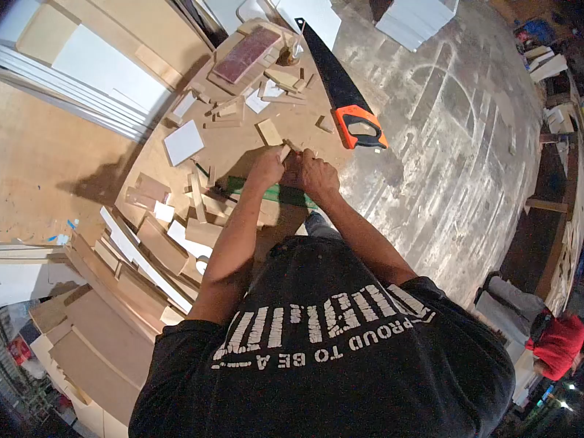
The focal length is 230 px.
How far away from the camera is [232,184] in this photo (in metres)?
0.593

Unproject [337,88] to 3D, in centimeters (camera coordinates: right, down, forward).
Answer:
(13.5, -38.5, 57.4)

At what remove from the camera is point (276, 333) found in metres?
0.221

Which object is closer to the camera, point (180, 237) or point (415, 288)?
point (415, 288)

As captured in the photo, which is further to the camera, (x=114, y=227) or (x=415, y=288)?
(x=114, y=227)

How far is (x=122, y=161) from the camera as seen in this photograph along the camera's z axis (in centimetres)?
93.4

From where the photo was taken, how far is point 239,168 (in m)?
0.585

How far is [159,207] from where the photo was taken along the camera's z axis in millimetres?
576

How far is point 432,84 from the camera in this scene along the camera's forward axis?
4.445 feet

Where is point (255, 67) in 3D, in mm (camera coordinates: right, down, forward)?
(-105, -433, 529)

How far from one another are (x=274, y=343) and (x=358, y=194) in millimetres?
1376

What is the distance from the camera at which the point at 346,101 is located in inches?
22.76

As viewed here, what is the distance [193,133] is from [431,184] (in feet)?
5.475

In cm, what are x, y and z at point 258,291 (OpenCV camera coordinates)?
(-5.1, 11.1, 33.0)

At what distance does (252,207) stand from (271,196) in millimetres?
182

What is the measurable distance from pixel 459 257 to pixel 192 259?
2.147 meters

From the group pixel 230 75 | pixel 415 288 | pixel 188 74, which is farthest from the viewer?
pixel 188 74

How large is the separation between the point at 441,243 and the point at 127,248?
206.6 cm

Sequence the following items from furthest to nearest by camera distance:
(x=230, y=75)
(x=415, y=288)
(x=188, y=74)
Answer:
(x=188, y=74)
(x=230, y=75)
(x=415, y=288)

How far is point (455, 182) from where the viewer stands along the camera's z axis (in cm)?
152.3

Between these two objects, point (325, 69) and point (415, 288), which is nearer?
point (415, 288)

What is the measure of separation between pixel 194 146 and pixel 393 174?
4.489 ft

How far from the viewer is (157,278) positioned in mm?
565
